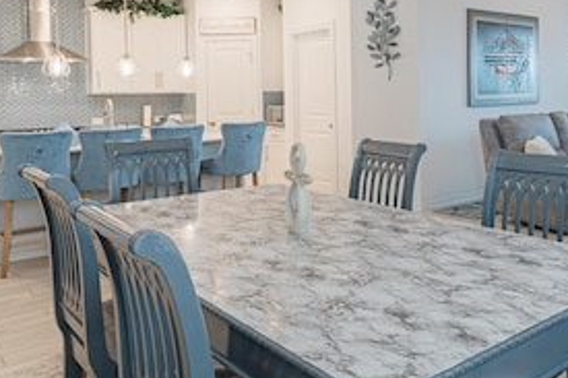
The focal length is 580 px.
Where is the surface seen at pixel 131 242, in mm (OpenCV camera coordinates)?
(-240, 82, 1072)

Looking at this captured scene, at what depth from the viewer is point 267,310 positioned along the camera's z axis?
1362mm

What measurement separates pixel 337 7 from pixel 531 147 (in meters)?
2.41

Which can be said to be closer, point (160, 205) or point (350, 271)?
point (350, 271)

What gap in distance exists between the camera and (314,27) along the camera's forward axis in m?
6.08

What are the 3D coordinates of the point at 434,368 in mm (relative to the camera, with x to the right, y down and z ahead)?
(267, 310, 1024)

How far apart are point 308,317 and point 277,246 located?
607 millimetres

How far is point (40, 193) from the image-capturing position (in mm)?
2175

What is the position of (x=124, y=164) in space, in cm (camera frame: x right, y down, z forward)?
(-73, -14, 308)

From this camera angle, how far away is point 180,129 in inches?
198

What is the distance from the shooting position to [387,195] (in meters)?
2.70

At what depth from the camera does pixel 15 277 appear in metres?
4.63

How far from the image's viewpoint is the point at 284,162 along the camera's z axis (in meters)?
7.15

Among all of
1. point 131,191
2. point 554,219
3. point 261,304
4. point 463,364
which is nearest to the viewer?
point 463,364

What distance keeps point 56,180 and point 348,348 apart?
1142mm

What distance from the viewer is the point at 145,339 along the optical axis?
137 cm

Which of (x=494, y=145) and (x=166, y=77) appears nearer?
(x=494, y=145)

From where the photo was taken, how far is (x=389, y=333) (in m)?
1.19

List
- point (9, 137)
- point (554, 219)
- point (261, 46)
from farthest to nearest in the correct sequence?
point (261, 46) > point (9, 137) > point (554, 219)

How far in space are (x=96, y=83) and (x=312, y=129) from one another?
2768 millimetres

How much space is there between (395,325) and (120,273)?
23.8 inches

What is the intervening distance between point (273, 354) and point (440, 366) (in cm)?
35

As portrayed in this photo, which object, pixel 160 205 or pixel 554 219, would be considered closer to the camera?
pixel 554 219
